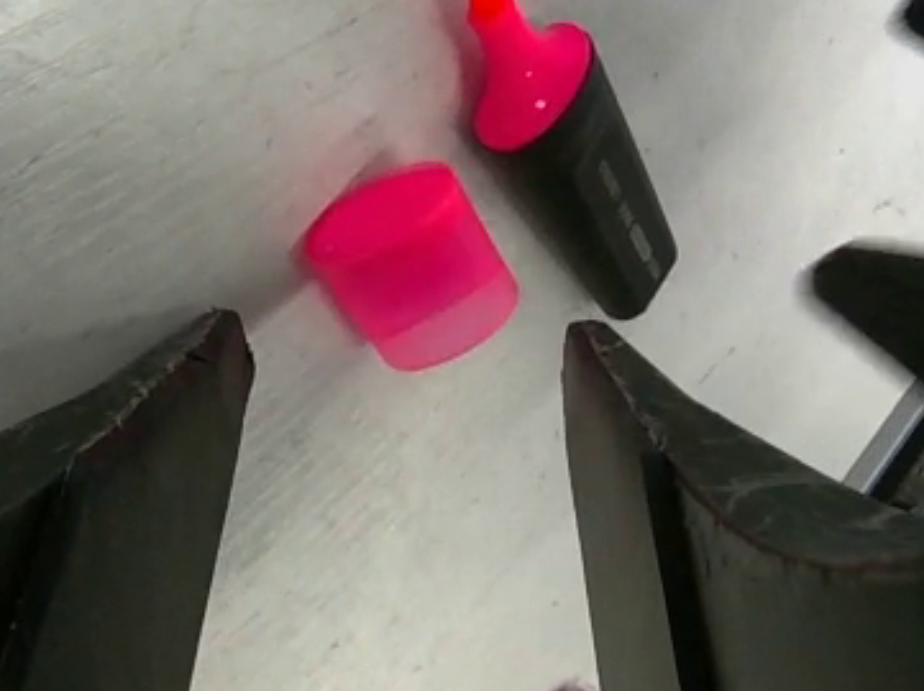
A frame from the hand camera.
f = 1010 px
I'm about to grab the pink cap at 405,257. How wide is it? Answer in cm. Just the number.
2.7
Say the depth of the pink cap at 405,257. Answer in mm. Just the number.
157
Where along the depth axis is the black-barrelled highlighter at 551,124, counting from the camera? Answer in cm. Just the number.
16.8
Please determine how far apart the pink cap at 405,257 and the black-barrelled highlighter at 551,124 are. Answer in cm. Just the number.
3.4
